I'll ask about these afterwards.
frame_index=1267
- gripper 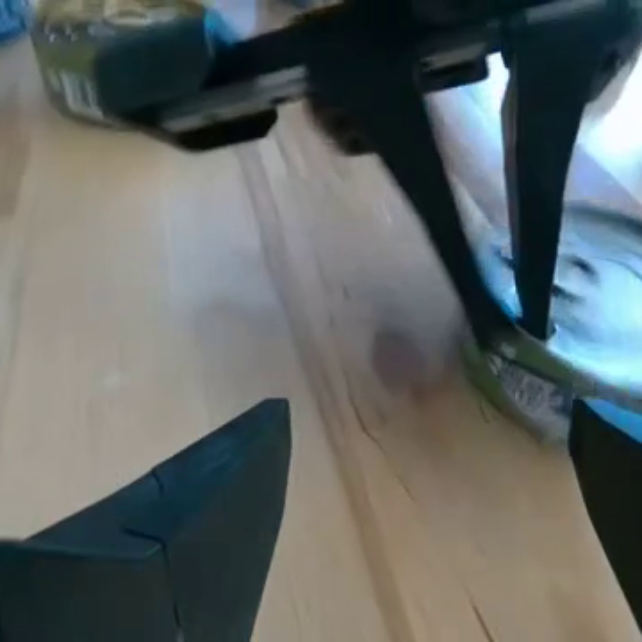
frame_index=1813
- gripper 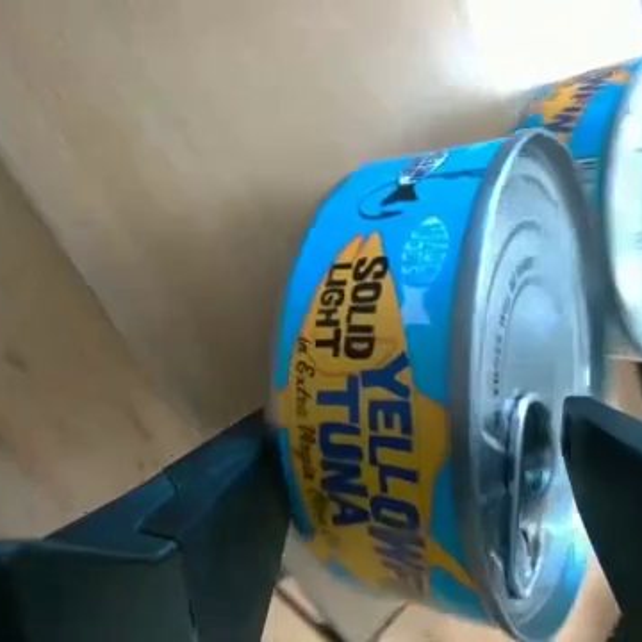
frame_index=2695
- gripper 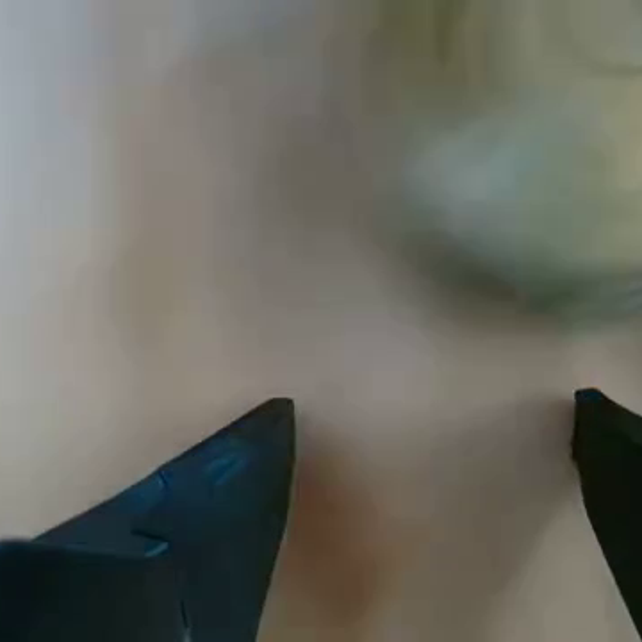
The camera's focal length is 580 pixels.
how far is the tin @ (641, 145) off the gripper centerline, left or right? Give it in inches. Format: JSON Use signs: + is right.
{"right_in": 1.6}

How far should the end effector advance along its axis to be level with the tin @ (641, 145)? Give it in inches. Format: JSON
{"estimate_in": 1.0}

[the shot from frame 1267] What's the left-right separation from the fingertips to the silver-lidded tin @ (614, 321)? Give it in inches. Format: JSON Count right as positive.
{"right_in": 2.3}

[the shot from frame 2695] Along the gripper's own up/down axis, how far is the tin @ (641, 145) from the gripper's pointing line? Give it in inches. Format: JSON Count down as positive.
{"down_in": -1.9}

